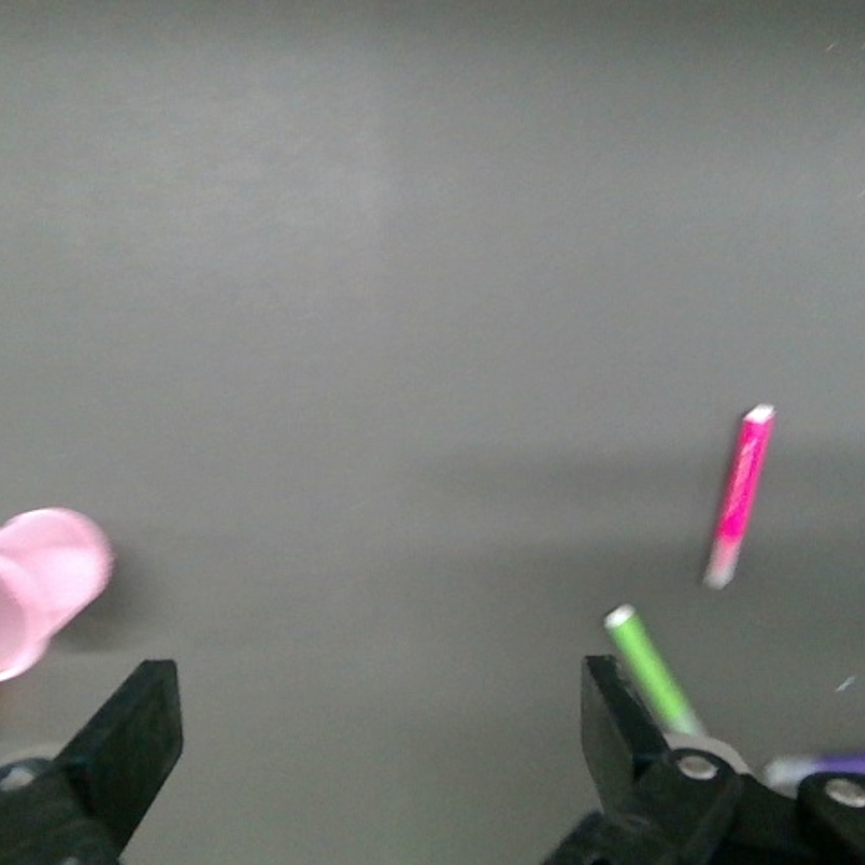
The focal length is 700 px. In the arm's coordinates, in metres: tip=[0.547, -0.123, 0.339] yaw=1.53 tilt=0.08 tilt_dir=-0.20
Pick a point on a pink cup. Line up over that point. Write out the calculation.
Pink cup: at (0, 595)
Where the gripper would land: (419, 446)
Gap right in the picture ≈ -0.300 m
Gap up in the picture ≈ -0.095 m
Picture right, in the arm's axes = (cos(yaw), sin(yaw)) = (cos(1.53), sin(1.53)) = (0.041, 0.999)
Picture up, in the arm's axes = (-sin(yaw), cos(yaw)) = (-0.999, 0.041)
Move = gap right * picture right + gap up * picture up = -0.300 * (0.041, 0.999) + (-0.095) * (-0.999, 0.041) = (0.083, -0.304) m
Target = tip + move = (0.547, -0.123) + (0.083, -0.304) = (0.630, -0.427) m
Length of the move = sqrt(0.083^2 + (-0.304)^2) = 0.315 m
Lined up before the move (within 0.02 m)? 0.315 >= 0.02, so no
